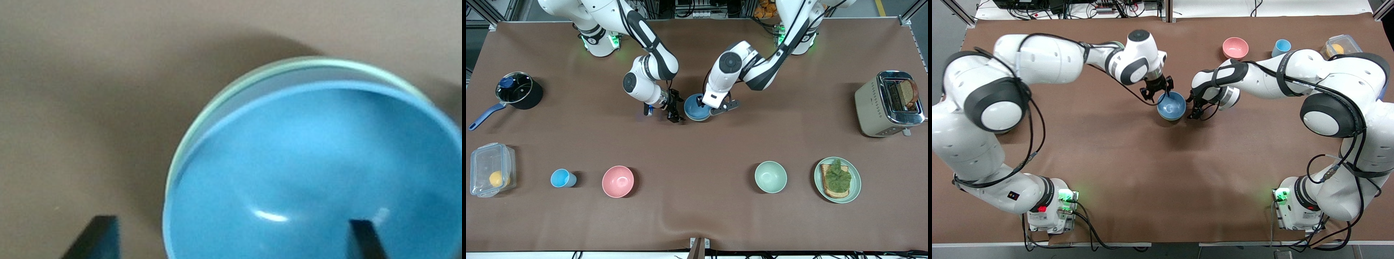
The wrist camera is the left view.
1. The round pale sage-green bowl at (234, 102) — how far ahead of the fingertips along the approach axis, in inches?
1.1 in along the approach axis.
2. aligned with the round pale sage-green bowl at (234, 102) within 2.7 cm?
no
